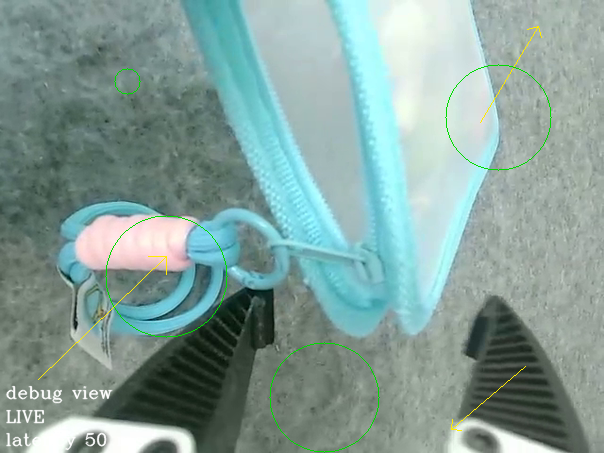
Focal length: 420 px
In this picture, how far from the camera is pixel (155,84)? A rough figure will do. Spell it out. eighteen centimetres
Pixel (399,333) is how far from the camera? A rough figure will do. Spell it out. twenty-three centimetres
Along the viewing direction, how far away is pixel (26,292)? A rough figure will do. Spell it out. sixteen centimetres
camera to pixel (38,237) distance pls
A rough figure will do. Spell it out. sixteen centimetres
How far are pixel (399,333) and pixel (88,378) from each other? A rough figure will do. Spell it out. fifteen centimetres
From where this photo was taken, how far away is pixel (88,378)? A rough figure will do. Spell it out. seventeen centimetres
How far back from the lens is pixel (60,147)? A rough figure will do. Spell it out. sixteen centimetres
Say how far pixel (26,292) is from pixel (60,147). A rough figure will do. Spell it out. six centimetres
